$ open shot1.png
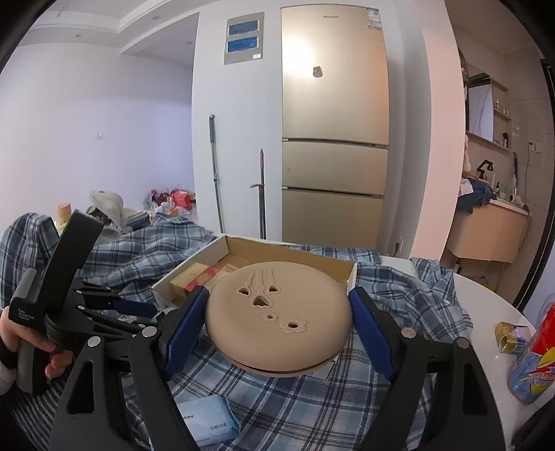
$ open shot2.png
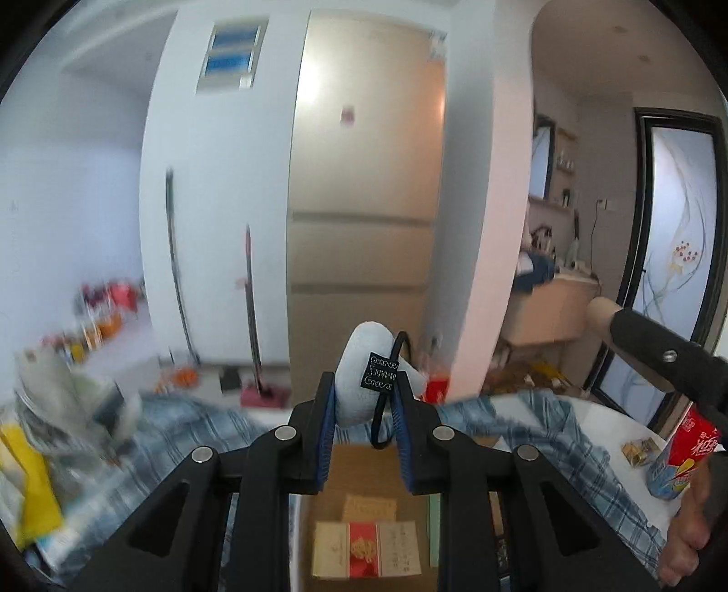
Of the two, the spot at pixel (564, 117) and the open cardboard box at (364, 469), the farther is the spot at pixel (564, 117).
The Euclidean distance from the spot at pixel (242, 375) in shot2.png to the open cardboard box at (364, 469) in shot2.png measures 1.480 m.
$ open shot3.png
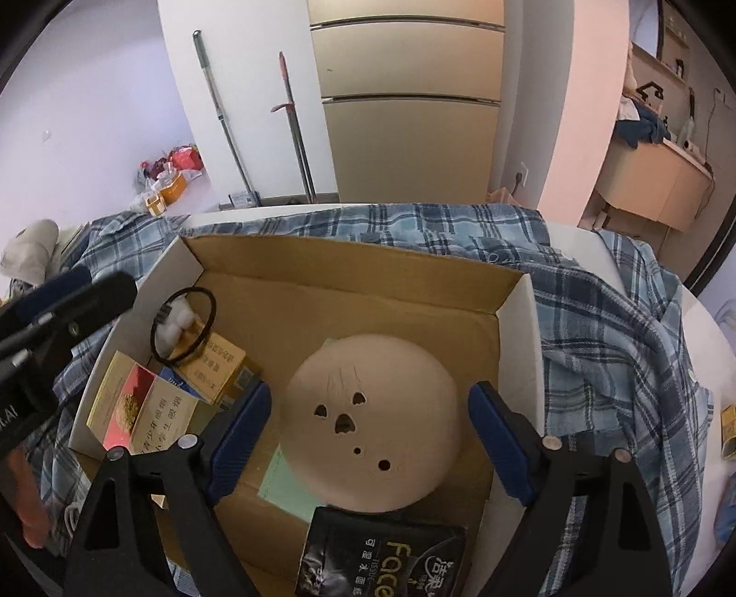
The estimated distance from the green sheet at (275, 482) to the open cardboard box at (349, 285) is 0.125 m.
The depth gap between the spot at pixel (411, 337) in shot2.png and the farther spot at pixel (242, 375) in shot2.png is 0.440 m.
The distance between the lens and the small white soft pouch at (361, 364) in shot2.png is 0.110 m.
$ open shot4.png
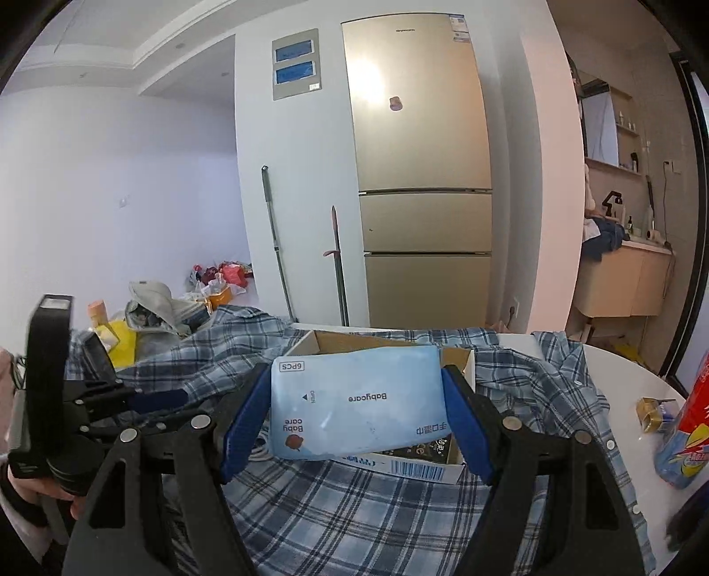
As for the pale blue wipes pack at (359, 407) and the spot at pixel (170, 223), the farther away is the spot at pixel (170, 223).
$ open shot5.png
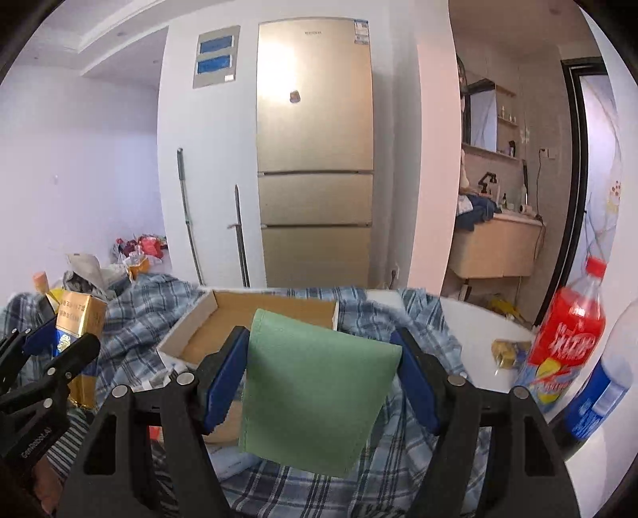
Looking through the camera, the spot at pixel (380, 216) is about 1.645 m away.
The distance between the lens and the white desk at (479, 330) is 0.387 m.
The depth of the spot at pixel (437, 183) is 1.107 m.
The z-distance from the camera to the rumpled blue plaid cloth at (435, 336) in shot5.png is 0.335 m.
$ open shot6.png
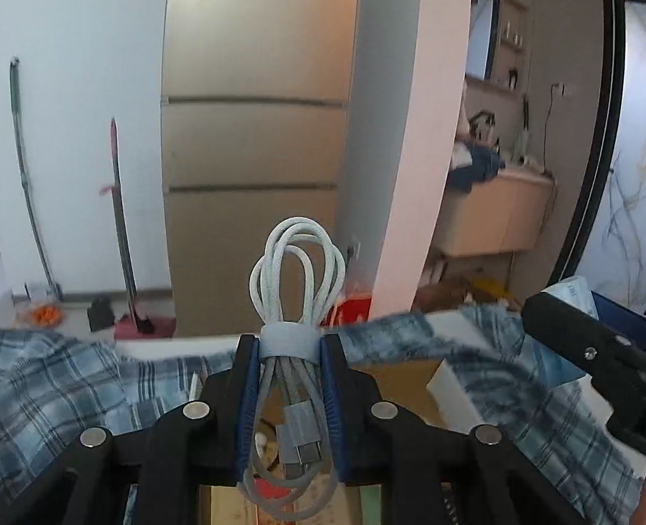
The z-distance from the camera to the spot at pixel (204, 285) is 1.050 m.
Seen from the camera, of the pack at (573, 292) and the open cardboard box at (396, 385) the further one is the open cardboard box.
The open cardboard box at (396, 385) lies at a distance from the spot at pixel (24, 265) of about 1.758 m.
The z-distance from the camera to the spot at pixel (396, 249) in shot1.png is 1.355 m.
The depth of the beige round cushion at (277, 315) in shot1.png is 0.098 m.
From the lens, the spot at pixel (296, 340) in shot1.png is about 0.084 m away.
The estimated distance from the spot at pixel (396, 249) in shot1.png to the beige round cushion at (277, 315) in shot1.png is 1.525 m.
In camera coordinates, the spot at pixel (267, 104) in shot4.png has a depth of 1.393 m.
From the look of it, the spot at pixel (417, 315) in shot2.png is 1.086 m from the camera.
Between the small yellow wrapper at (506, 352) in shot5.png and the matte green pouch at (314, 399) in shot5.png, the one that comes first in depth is the matte green pouch.
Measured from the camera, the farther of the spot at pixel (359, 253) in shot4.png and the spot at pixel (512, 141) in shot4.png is the spot at pixel (359, 253) in shot4.png.
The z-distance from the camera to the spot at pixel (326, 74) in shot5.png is 0.848 m.
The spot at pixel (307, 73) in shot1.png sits 0.815 m from the camera.
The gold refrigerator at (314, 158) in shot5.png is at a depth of 1.012 m.
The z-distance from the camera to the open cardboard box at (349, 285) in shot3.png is 0.181 m.
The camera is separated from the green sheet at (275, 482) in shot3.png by 0.114 m.
